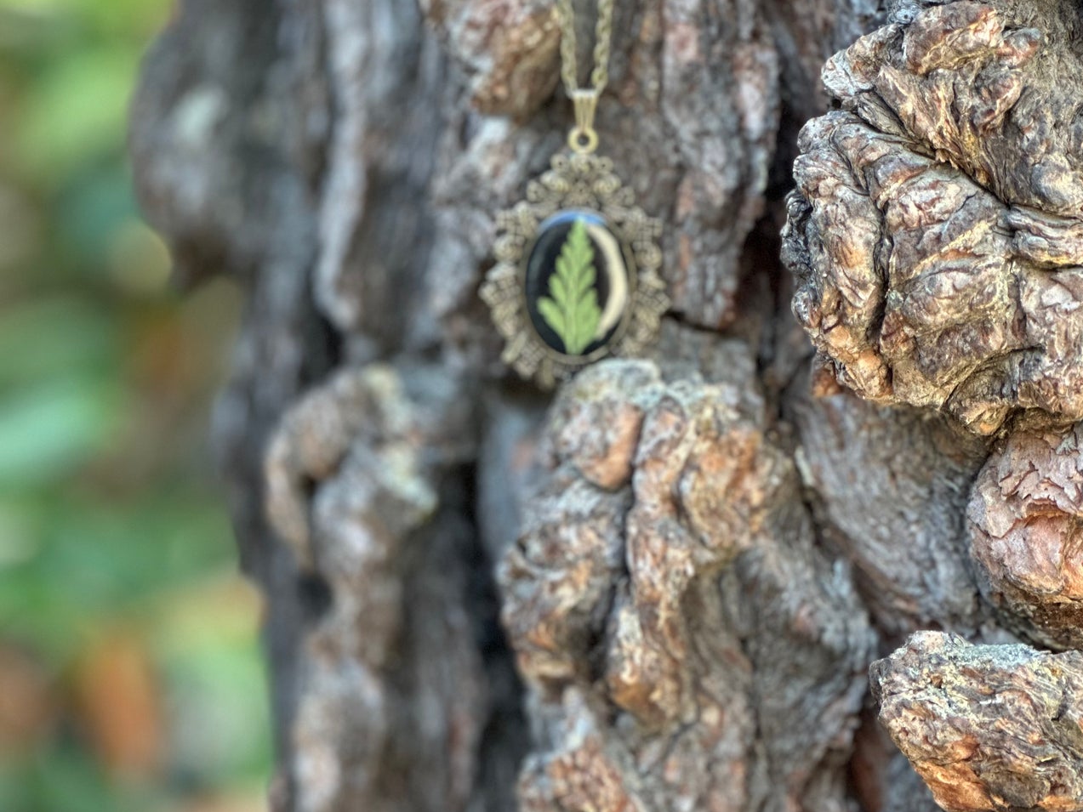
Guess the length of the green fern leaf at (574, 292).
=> 2.1 centimeters
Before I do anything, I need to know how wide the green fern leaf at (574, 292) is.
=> 0.9 centimeters
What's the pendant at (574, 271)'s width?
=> 2.7 centimeters
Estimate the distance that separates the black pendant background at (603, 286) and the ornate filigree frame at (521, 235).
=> 1.7 centimeters
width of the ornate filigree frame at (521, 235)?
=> 2.8 centimeters
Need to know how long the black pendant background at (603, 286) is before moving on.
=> 2.4 centimeters
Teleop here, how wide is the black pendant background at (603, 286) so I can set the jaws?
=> 1.7 centimeters
